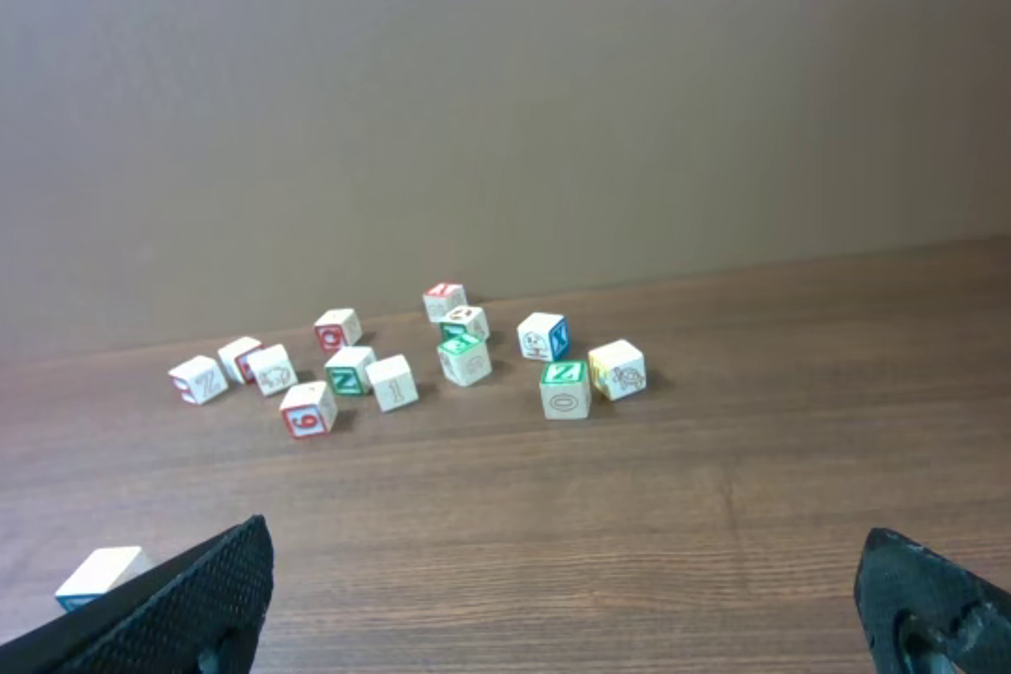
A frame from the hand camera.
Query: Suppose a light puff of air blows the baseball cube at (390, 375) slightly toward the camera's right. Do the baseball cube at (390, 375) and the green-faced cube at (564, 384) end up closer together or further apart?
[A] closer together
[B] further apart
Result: A
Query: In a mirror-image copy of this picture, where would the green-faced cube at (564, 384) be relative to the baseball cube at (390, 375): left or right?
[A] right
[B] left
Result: B
